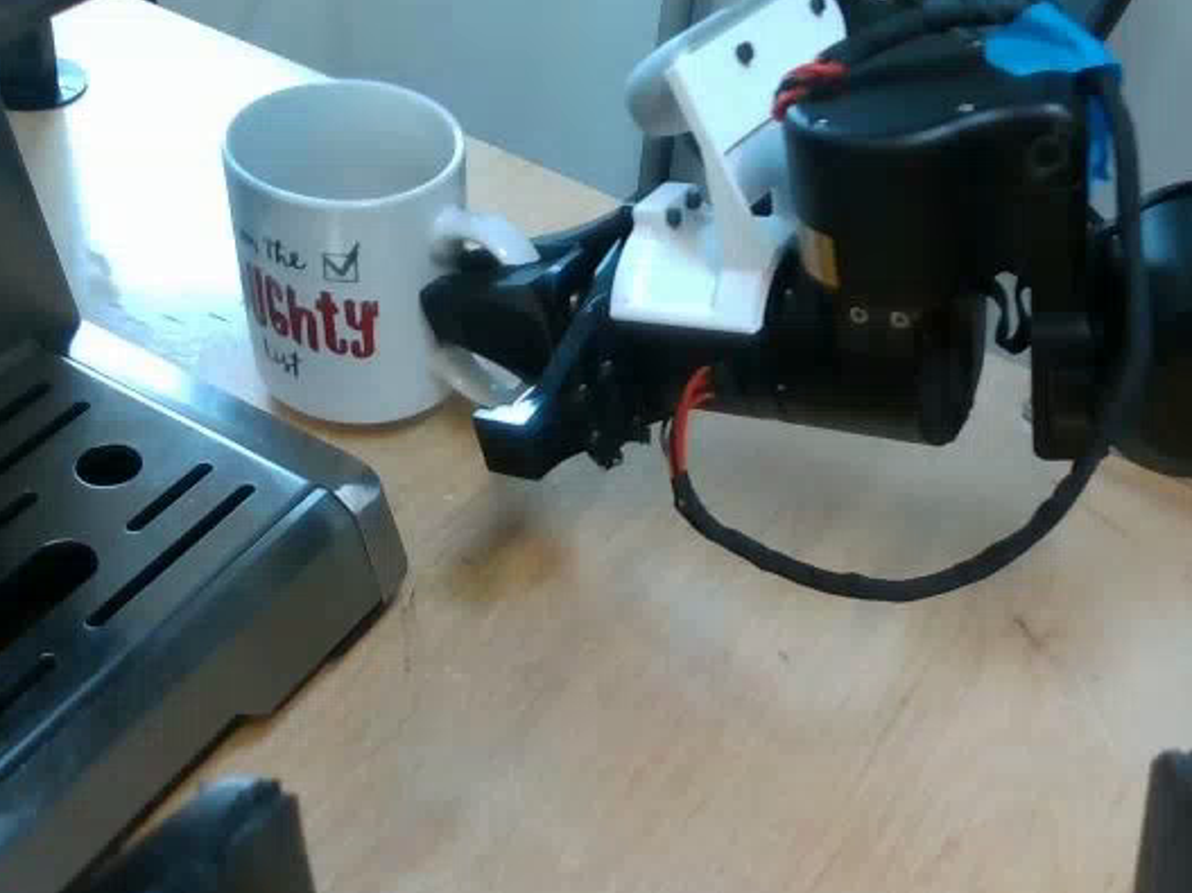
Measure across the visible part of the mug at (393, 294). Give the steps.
True span ≈ 11.9 cm
Opposite edges: (360, 82), (412, 415)
Span in pixels = sqrt((412 - 360)^2 + (415 - 82)^2) = 337 px
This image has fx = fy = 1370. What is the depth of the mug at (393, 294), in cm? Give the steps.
Distance = focal length * true span / span in pixels = 1370 * 11.9 / 337 = 48.4 cm
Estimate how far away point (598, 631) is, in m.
0.471
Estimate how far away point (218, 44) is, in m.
0.690
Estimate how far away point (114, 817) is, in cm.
37.0
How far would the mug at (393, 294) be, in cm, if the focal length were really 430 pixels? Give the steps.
Distance = focal length * true span / span in pixels = 430 * 11.9 / 337 = 15.2 cm
